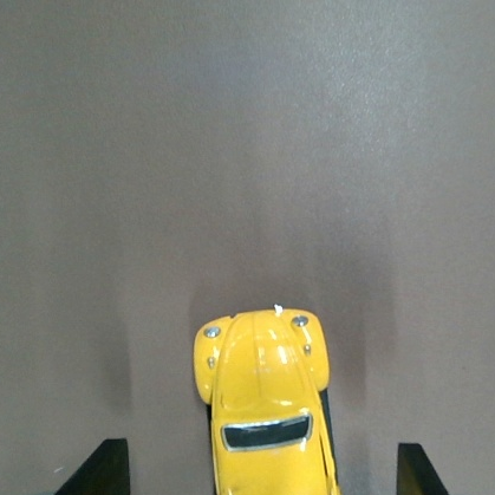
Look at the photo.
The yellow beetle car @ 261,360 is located 3.9 centimetres from the end effector's fingertips.
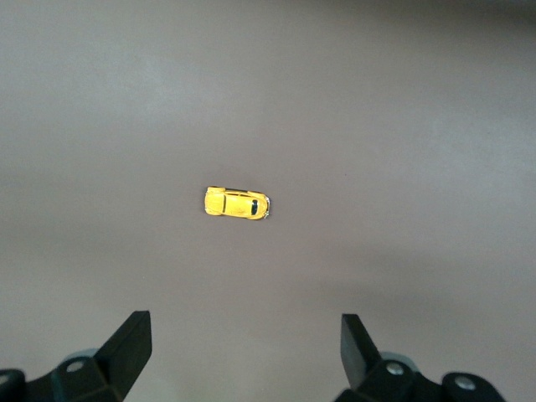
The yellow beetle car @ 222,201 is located 37.9 centimetres from the end effector's fingertips.
